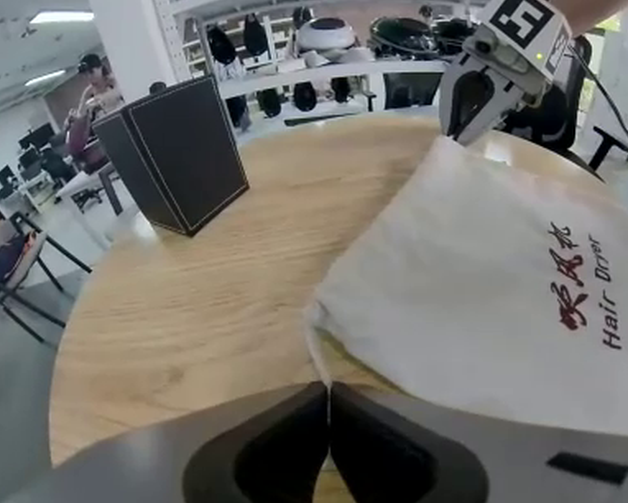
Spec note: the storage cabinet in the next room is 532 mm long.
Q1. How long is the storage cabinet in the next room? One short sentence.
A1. The storage cabinet is 532 mm long.

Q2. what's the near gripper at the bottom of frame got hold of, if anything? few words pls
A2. The white bag's drawstring

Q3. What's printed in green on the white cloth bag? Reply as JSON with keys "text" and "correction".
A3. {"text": "Hair Dryer, with Chinese characters above it", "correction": "the print isn't green; the characters are dark red and the English is dark"}

Q4. If you measured straight from the thin drawstring at (x=321, y=365) to the spot at (x=535, y=278) with a ruler, what would you get?
A4. 139 millimeters

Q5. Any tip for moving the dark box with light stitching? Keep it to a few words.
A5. Grip opposite sides, keep it upright

Q6. Please report the distance between the lens and the spot at (x=535, y=278).
A6. 121 millimeters

